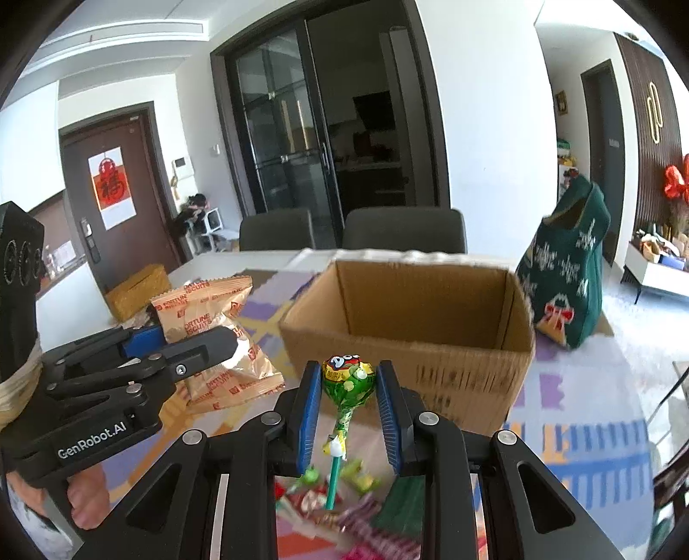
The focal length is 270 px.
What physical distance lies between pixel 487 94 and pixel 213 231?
215.1 cm

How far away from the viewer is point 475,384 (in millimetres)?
188

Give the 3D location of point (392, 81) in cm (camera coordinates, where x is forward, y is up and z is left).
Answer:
(118.4, 128.5, -26.5)

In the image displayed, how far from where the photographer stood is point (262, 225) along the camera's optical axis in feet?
3.351

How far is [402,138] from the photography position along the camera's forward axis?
138.4 cm

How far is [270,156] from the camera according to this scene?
1695 millimetres

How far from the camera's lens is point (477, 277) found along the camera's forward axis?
0.940ft

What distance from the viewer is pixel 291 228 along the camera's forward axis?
97.7 centimetres

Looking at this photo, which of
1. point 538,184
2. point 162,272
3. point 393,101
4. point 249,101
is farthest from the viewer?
point 249,101

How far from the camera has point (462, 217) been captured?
66.0 centimetres

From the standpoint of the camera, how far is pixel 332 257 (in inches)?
30.17

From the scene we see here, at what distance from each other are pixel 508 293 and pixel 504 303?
0.89 inches

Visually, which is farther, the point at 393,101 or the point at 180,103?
the point at 180,103

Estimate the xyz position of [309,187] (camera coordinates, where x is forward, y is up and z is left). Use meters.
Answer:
(1.709, 0.756, 0.267)

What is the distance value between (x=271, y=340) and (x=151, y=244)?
2.184 metres

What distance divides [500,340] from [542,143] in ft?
4.035

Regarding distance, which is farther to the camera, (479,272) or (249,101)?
(249,101)
